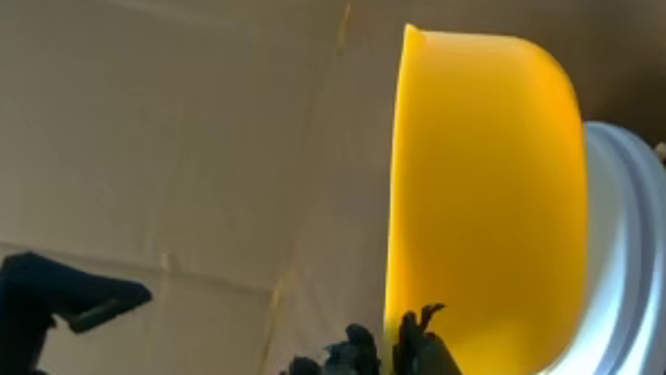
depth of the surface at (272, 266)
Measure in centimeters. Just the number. 116.8
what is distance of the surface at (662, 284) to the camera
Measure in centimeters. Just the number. 29.9
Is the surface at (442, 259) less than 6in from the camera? yep
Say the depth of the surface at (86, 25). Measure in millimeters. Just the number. 1058
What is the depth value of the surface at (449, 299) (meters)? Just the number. 0.108
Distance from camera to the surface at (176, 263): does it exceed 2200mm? nope
